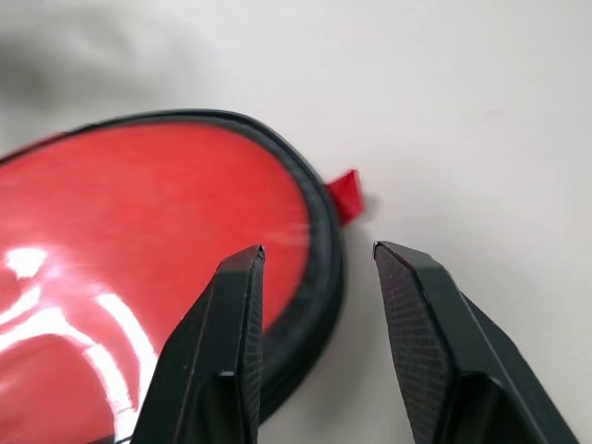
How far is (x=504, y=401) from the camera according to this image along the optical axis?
0.196 feet

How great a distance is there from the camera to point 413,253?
88mm

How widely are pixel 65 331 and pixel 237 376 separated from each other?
127 millimetres

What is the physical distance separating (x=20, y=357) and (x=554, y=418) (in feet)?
0.555

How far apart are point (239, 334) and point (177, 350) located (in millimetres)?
10

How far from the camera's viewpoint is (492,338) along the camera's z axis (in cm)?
6.7

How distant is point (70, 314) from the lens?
160 mm

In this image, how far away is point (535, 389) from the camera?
0.203ft

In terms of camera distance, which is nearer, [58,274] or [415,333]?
[415,333]

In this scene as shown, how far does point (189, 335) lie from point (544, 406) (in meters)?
0.054

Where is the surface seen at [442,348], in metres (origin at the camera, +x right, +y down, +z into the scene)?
(0.023, 0.020, 0.065)

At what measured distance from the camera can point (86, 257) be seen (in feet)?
0.568

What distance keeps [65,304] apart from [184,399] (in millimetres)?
131

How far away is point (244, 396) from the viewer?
0.207 ft

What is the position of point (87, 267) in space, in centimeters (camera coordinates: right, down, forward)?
(-8.8, 1.9, 17.0)

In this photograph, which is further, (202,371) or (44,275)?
(44,275)

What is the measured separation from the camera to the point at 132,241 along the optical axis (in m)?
0.178

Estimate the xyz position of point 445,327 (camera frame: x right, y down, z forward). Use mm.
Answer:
(24, 17, 67)

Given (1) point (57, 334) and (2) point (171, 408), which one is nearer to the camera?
(2) point (171, 408)

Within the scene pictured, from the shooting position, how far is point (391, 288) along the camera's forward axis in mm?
89

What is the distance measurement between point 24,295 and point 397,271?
0.156 meters
